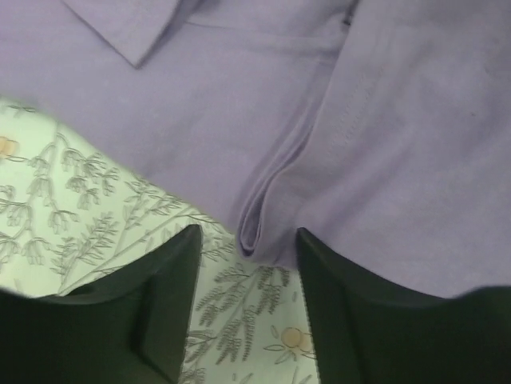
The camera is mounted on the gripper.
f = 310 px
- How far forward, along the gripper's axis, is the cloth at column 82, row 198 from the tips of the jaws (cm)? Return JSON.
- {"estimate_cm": 3.1}
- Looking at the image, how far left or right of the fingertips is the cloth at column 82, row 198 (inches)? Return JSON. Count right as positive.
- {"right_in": -3.7}
